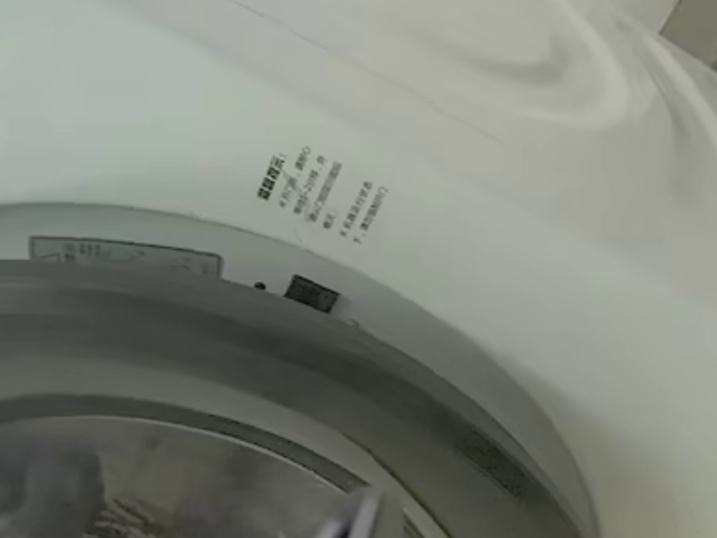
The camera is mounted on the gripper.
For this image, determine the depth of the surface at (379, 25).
17.8 inches

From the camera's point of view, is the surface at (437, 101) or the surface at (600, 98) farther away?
The surface at (600, 98)

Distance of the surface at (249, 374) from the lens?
14.7 inches

